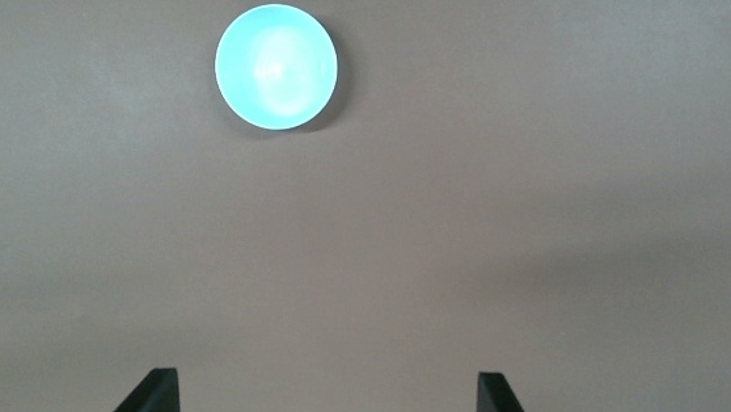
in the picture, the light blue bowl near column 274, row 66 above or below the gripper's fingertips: above
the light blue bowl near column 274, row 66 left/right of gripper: left
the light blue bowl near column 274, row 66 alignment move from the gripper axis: left 3.2 inches / up 6.1 inches
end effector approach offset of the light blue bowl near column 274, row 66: 15.2 inches
